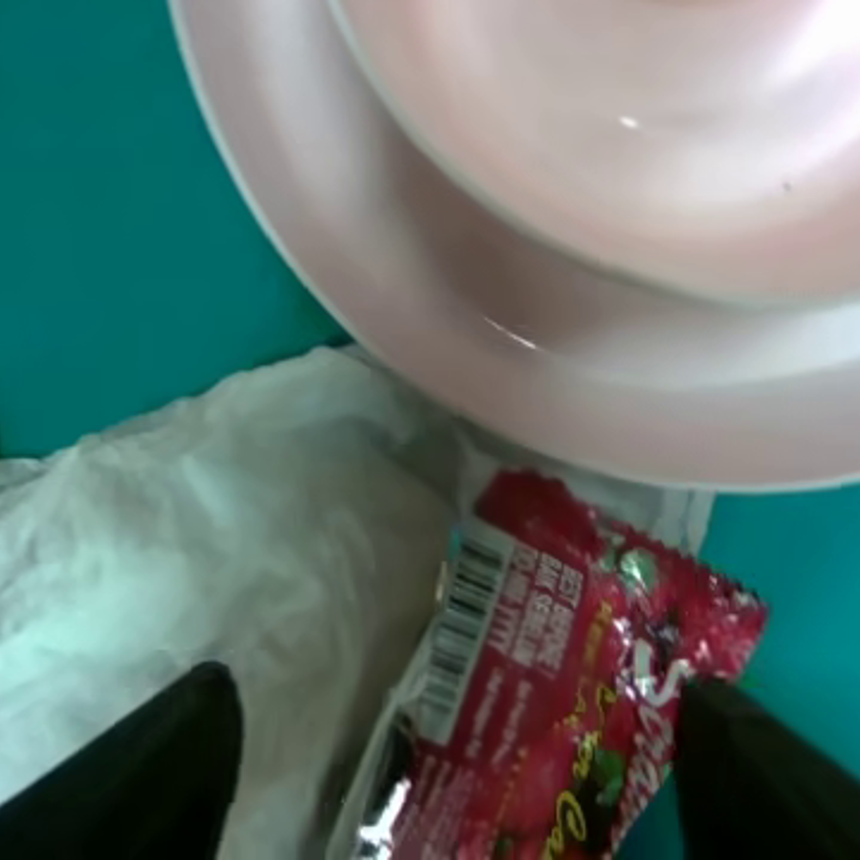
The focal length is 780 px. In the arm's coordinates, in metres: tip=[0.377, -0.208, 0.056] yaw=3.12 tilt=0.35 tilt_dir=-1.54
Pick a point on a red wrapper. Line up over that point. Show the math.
Red wrapper: pixel (588, 617)
Going straight down, the gripper lands at: (458, 636)
Error right in the picture ≈ 0.021 m
Error up in the picture ≈ 0.002 m
Picture right, in the arm's axes = (cos(yaw), sin(yaw)) = (cos(3.12), sin(3.12)) = (-1.000, 0.022)
Picture up, in the arm's axes = (-sin(yaw), cos(yaw)) = (-0.022, -1.000)
Move = error right × picture right + error up × picture up = 0.021 × (-1.000, 0.022) + 0.002 × (-0.022, -1.000) = (-0.021, -0.002) m
New position = tip + move = (0.377, -0.208) + (-0.021, -0.002) = (0.356, -0.210) m
Distance to move = √((-0.021)² + (-0.002)²) = 0.021 m
Lined up before moving (within 0.02 m)? 0.021 ≥ 0.02, so no
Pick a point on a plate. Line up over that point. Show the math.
Plate: pixel (667, 390)
Going straight down, the gripper lands at: (458, 636)
Error right in the picture ≈ 0.035 m
Error up in the picture ≈ 0.038 m
Picture right, in the arm's axes = (cos(yaw), sin(yaw)) = (cos(3.12), sin(3.12)) = (-1.000, 0.022)
Picture up, in the arm's axes = (-sin(yaw), cos(yaw)) = (-0.022, -1.000)
Move = error right × picture right + error up × picture up = 0.035 × (-1.000, 0.022) + 0.038 × (-0.022, -1.000) = (-0.036, -0.037) m
New position = tip + move = (0.377, -0.208) + (-0.036, -0.037) = (0.341, -0.245) m
Distance to move = √((-0.036)² + (-0.037)²) = 0.052 m
Lined up before moving (within 0.02 m)? 0.052 ≥ 0.02, so no
